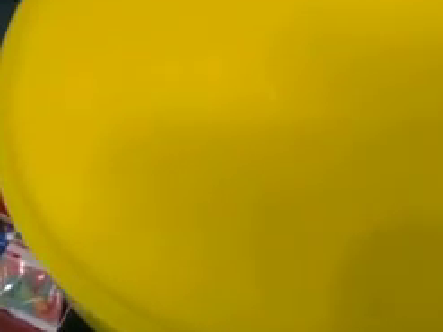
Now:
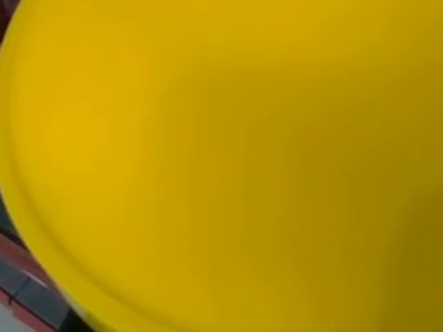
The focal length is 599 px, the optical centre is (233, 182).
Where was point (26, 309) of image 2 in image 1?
out of view
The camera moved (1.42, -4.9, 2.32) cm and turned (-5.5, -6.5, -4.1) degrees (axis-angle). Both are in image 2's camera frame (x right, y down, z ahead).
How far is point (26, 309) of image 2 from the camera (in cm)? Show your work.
In image 1: out of view, so can't triangulate
Estimated depth ≈ 123.6 cm
